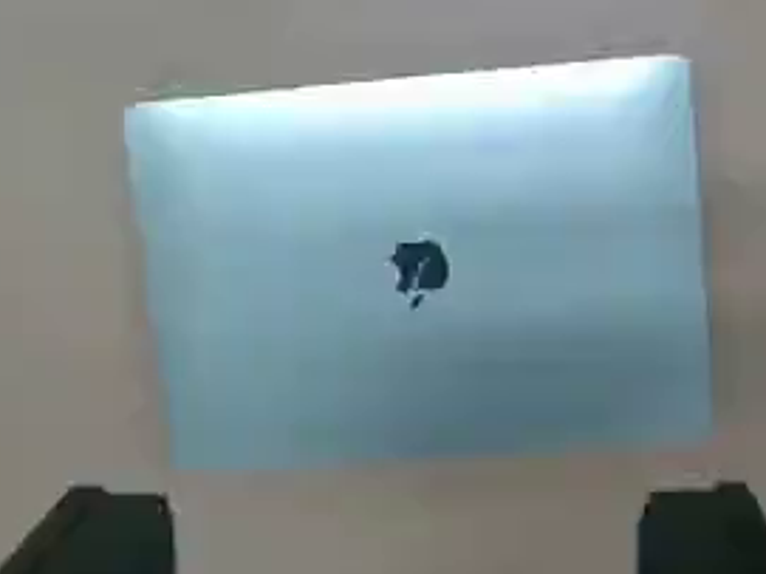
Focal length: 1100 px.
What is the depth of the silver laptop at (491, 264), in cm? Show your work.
Actual size ≈ 30.5 cm
Opposite edges: (148, 295), (703, 245)
Size in the image = √((703 − 148)² + (295 − 245)²) = 557 px
Depth = focal length × actual size ÷ size in the image = 1100 × 30.5 ÷ 557 = 60.2 cm
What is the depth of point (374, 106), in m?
0.580
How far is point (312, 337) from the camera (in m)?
0.603
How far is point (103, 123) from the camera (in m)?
0.599
